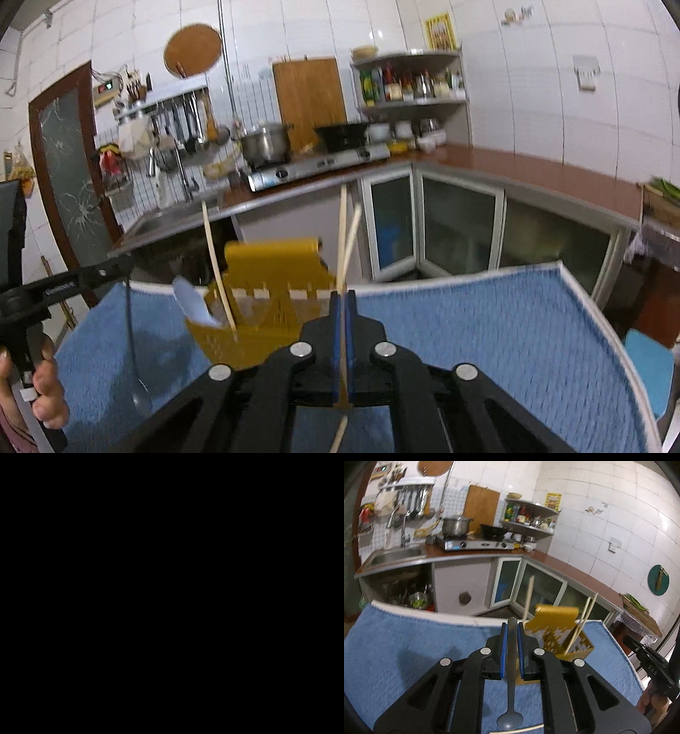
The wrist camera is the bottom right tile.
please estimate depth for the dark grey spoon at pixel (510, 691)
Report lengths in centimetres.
It's roughly 9.3 cm from the lens.
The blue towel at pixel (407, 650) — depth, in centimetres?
That's 21.8 cm.
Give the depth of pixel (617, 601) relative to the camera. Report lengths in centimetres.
87.5 cm from the camera.
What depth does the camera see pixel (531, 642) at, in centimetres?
Roughly 9.1 cm from the viewpoint.
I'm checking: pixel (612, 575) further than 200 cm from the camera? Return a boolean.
False
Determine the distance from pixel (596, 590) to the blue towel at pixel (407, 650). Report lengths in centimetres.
It comes to 122.4 cm.
